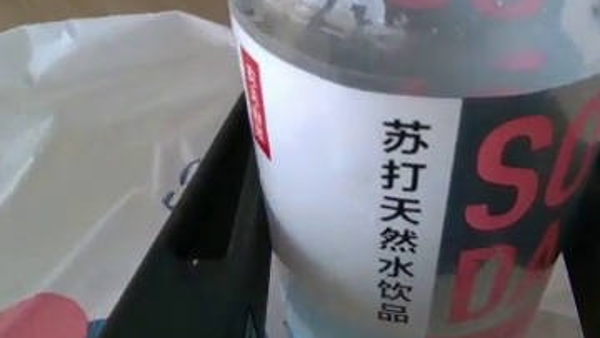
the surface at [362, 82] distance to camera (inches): 2.4
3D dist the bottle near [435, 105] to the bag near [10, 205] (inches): 7.1
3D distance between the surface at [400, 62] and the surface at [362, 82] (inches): 0.2
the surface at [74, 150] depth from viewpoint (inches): 8.3
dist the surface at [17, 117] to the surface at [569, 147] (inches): 8.3
